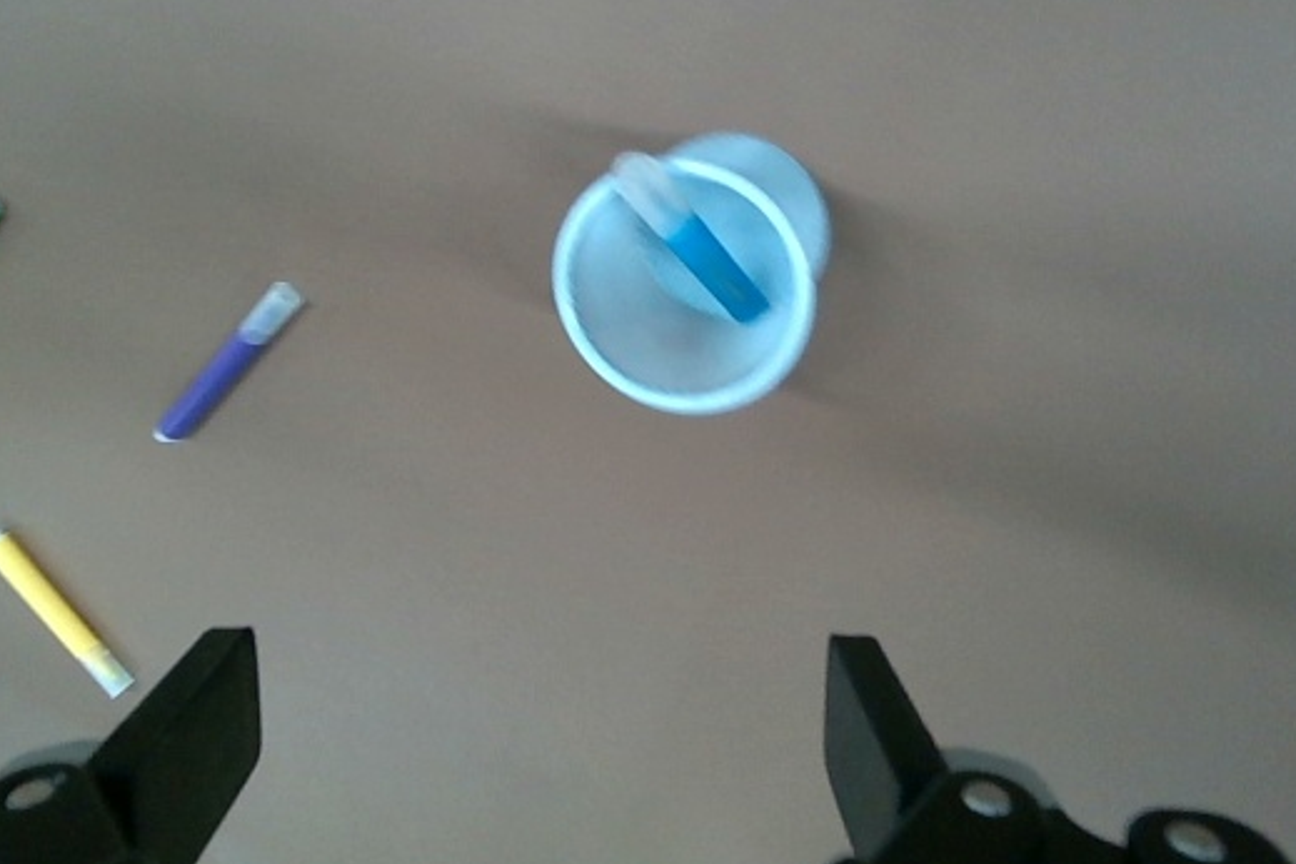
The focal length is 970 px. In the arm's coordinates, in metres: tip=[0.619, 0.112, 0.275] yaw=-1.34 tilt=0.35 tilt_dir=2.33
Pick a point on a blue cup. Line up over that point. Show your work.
Blue cup: at (685, 305)
Spot straight below the gripper: (775, 272)
Error right in the picture ≈ -0.039 m
Error up in the picture ≈ -0.019 m
Picture right, in the arm's axes = (cos(yaw), sin(yaw)) = (cos(-1.34), sin(-1.34)) = (0.229, -0.973)
Picture up, in the arm's axes = (-sin(yaw), cos(yaw)) = (0.973, 0.229)
Move = error right · picture right + error up · picture up = -0.039 · (0.229, -0.973) + (-0.019) · (0.973, 0.229) = (-0.027, 0.034) m
New position = tip + move = (0.619, 0.112) + (-0.027, 0.034) = (0.592, 0.146) m
Distance to move = √((-0.027)² + 0.034²) = 0.043 m
Lined up before the move (within 0.02 m)? 0.043 ≥ 0.02, so no
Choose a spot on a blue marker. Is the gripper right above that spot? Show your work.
Blue marker: at (702, 255)
Spot straight below the gripper: (775, 272)
Error right in the picture ≈ -0.018 m
Error up in the picture ≈ 0.021 m
Picture right, in the arm's axes = (cos(yaw), sin(yaw)) = (cos(-1.34), sin(-1.34)) = (0.229, -0.973)
Picture up, in the arm's axes = (-sin(yaw), cos(yaw)) = (0.973, 0.229)
Move = error right · picture right + error up · picture up = -0.018 · (0.229, -0.973) + 0.021 · (0.973, 0.229) = (0.016, 0.022) m
New position = tip + move = (0.619, 0.112) + (0.016, 0.022) = (0.635, 0.134) m
Distance to move = √(0.016² + 0.022²) = 0.027 m
Lined up (within 0.02 m)? 0.027 ≥ 0.02, so no
